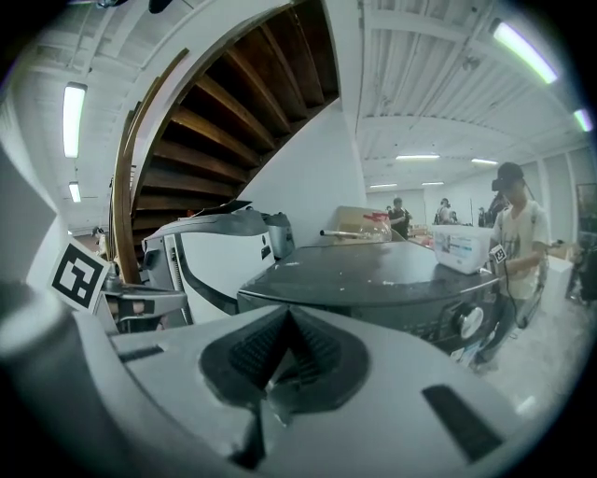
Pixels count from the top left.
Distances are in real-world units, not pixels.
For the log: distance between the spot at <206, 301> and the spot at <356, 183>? 174 cm
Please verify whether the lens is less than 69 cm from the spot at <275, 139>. no
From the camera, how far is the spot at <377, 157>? 296 cm
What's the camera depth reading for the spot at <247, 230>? 58 cm
